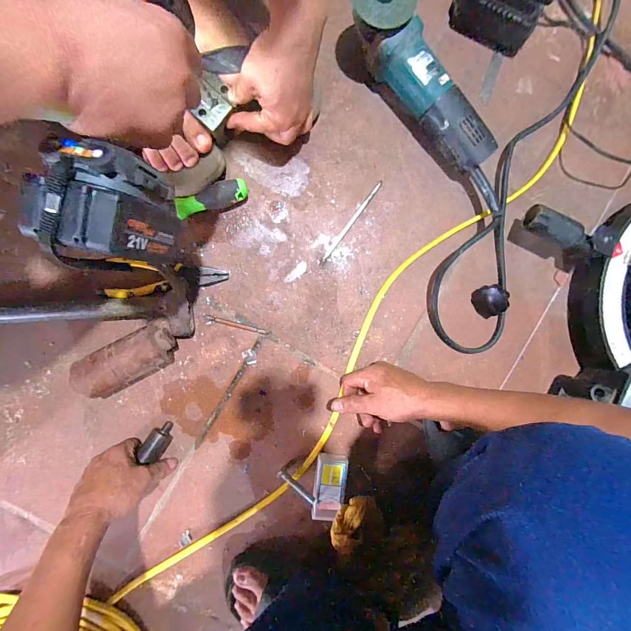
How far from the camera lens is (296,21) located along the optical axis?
0.34 metres

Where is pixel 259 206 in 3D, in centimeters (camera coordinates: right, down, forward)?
(-8.4, -16.4, 49.4)

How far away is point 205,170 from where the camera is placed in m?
0.46

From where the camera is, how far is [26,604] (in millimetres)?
289

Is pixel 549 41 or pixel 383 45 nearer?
pixel 383 45

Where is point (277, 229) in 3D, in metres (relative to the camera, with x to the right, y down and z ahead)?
(-0.057, -0.129, 0.495)

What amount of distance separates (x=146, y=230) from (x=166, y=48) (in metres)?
0.13

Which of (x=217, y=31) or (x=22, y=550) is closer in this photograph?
(x=217, y=31)

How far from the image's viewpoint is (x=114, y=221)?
24.5cm

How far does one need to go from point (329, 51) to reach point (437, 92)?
175 mm

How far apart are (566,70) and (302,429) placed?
0.69m

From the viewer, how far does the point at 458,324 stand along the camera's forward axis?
514 mm

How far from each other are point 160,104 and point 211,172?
0.21 meters

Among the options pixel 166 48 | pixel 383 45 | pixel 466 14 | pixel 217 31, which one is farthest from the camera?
pixel 466 14

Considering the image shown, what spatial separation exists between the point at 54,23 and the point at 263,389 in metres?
0.42

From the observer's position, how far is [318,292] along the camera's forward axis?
50.1 cm

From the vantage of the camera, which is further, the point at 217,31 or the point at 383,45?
the point at 383,45

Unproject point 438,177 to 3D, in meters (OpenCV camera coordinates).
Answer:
(0.190, -0.214, 0.511)

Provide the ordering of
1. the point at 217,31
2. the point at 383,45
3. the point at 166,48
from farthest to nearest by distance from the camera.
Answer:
the point at 383,45 > the point at 217,31 > the point at 166,48

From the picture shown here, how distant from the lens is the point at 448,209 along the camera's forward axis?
512 mm

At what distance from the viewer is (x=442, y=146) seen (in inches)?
18.91

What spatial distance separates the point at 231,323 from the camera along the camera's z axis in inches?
19.40

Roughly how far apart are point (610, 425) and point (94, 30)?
508 mm
